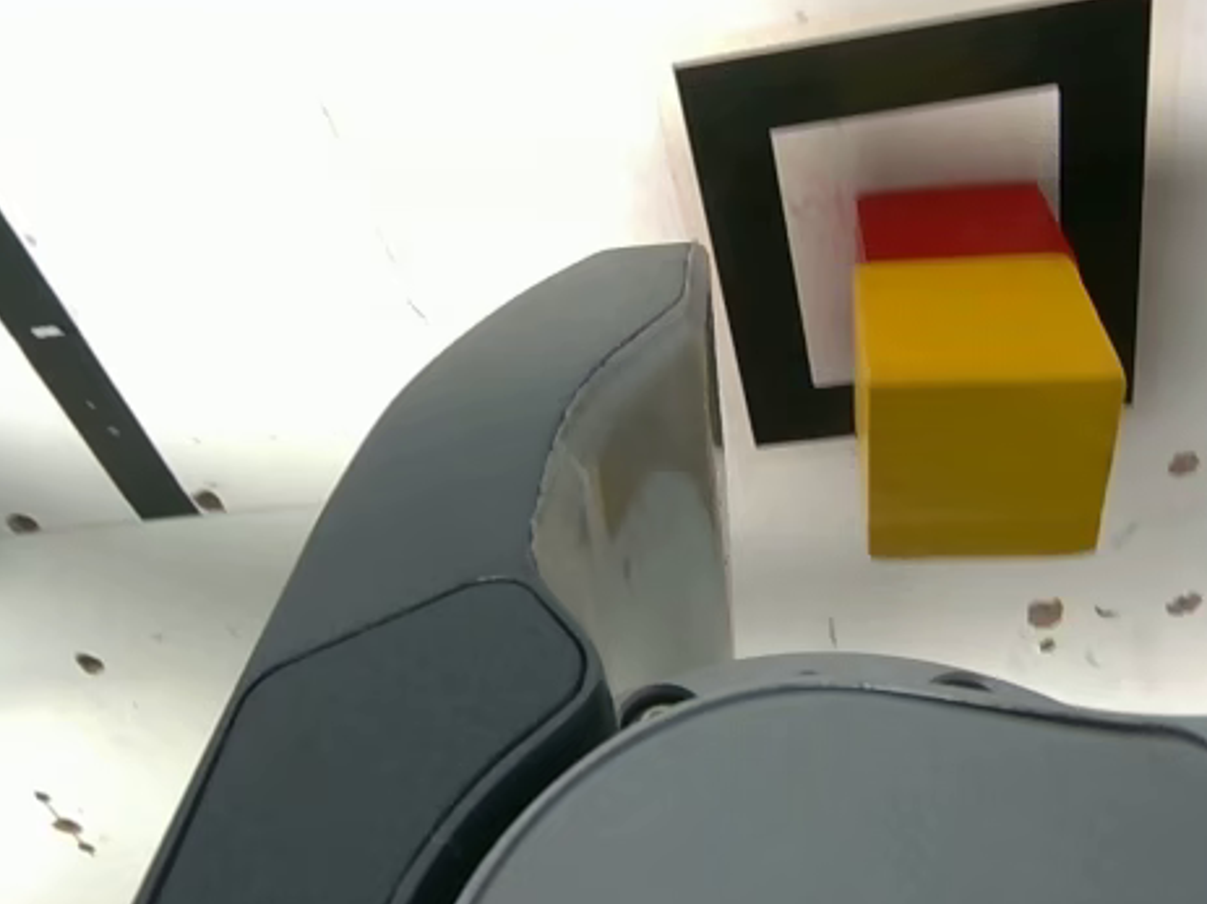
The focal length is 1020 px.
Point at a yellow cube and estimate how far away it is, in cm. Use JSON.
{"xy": [986, 402], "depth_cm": 16.6}
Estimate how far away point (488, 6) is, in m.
0.212
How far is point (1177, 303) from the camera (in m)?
0.241
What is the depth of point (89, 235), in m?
0.249
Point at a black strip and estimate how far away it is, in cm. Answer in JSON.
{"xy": [14, 311], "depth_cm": 26.4}
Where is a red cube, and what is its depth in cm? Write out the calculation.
Position in the image: (958, 217)
Endpoints: (856, 223), (1057, 220)
Apparent size = √((1057 − 856)² + (223 − 220)²) = 201 px
True size ≈ 4.1 cm
Distance = focal length × true size ÷ apparent size = 1020 × 4.1 ÷ 201 = 20.8 cm
